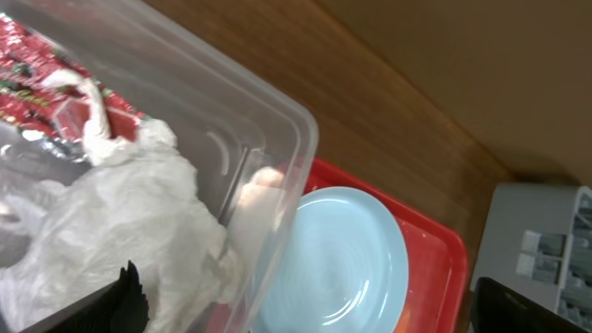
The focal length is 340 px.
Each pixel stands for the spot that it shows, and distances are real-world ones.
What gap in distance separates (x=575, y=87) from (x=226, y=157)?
326mm

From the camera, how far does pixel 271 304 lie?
307mm

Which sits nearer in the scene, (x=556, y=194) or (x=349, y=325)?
(x=349, y=325)

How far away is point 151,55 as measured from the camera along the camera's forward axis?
0.725ft

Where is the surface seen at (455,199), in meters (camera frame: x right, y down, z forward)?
(0.211, 0.043, 0.441)

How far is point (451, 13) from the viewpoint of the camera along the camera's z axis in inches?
11.37

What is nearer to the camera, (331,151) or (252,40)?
(252,40)

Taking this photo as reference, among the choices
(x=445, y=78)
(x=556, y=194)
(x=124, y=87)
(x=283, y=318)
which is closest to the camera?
(x=124, y=87)

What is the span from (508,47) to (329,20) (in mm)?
172

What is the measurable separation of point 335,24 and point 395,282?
0.932 ft

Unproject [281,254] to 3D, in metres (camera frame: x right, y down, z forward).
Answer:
(-0.009, 0.053, 0.205)

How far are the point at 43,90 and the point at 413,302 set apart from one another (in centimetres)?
40.2

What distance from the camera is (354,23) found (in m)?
0.354

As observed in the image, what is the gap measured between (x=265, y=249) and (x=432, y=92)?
30.4 centimetres

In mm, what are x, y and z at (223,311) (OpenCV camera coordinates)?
(-44, 87, 204)

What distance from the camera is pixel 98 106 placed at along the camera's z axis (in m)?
0.230

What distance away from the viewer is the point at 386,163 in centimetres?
38.7

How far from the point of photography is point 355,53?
1.223ft

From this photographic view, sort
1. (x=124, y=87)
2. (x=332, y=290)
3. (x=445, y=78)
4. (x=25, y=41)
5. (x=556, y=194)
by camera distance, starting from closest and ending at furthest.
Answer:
(x=25, y=41) < (x=124, y=87) < (x=332, y=290) < (x=445, y=78) < (x=556, y=194)

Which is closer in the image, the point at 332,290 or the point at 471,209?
the point at 332,290

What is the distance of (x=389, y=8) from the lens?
31.5cm

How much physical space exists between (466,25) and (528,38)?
0.051m

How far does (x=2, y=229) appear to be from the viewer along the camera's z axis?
0.223m
